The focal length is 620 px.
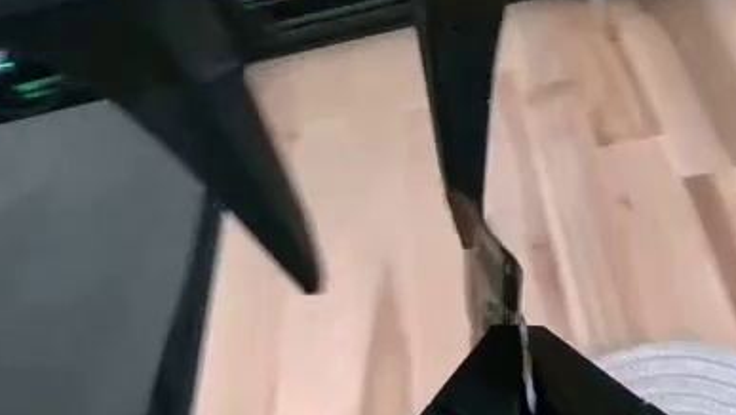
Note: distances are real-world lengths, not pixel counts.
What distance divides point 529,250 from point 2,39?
30.6 cm

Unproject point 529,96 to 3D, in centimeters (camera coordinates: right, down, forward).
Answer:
(12.1, -8.3, 45.0)

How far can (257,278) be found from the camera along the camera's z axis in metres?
0.423

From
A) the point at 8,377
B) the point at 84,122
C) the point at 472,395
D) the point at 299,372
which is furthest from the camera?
the point at 84,122

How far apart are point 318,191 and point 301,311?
0.321 ft

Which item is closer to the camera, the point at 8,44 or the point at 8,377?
the point at 8,44

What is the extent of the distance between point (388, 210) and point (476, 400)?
35.4 cm

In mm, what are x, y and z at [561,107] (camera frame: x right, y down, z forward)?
(141, -73, 434)

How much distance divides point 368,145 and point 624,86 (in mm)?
193

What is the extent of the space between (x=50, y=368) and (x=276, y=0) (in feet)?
4.181

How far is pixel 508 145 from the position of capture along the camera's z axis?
0.426 meters

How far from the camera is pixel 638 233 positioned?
1.153 feet

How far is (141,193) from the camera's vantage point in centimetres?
183.0

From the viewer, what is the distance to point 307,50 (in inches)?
22.35

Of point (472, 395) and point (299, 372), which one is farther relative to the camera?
point (299, 372)

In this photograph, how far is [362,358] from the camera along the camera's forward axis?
361 millimetres

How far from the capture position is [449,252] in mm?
388

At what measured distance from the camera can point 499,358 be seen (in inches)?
3.37

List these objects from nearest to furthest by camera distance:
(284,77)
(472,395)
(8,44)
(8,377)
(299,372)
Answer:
(472,395)
(8,44)
(299,372)
(284,77)
(8,377)

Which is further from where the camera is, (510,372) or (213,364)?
(213,364)

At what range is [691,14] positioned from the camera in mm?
451

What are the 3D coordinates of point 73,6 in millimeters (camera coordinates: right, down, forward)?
(-47, -32, 110)

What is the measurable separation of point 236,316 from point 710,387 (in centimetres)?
28.5
